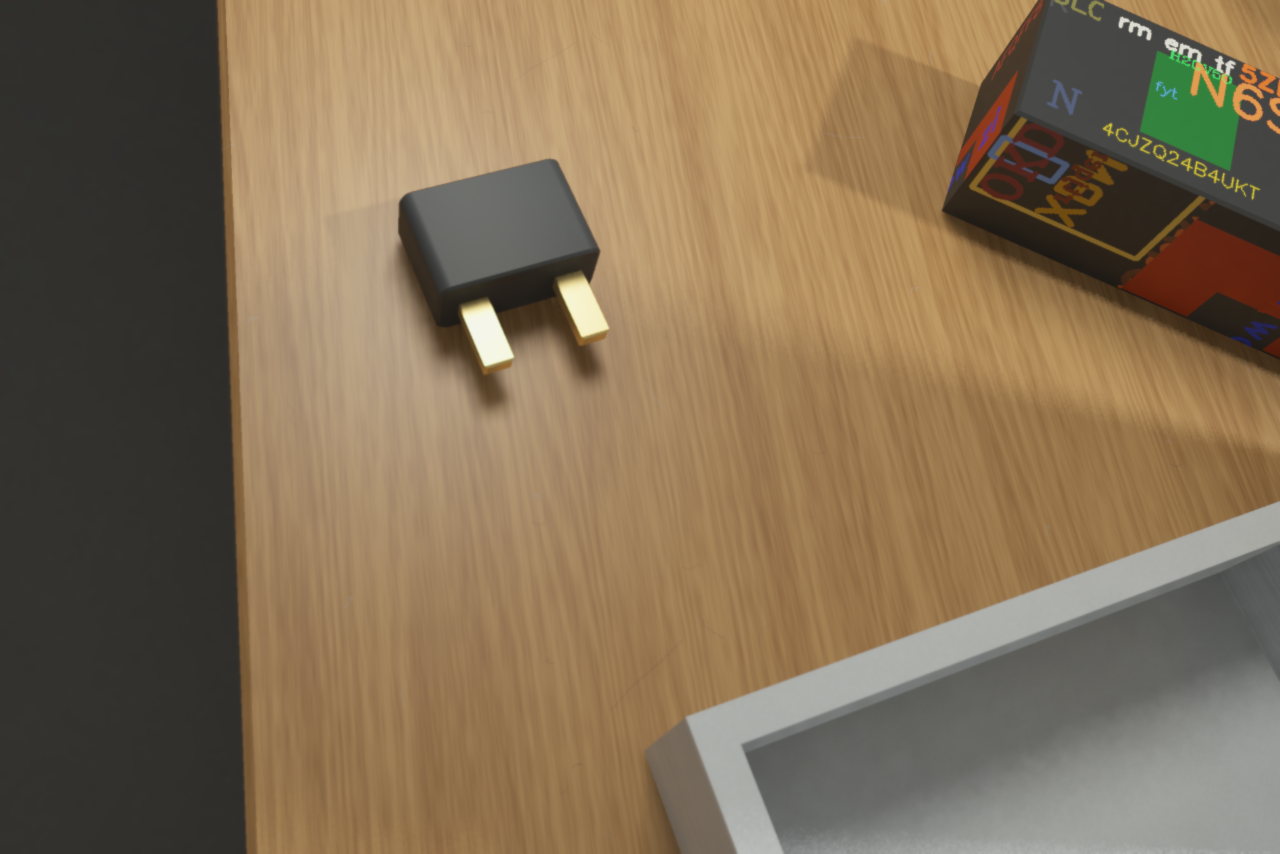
i need the depth for pixel (154, 297)
A) 184 centimetres
B) 97 centimetres
B
In this picture, how far from the camera is the charger @ (502, 253)?
A) 67 centimetres
B) 25 centimetres
C) 41 centimetres
D) 109 centimetres
B
Quick one: depth of pixel (1188, 831)?
A) 52 centimetres
B) 111 centimetres
C) 237 centimetres
D) 24 centimetres
D
How far is pixel (321, 635) from me, looking through this camera?
A) 12 centimetres
B) 6 centimetres
C) 23 centimetres
C
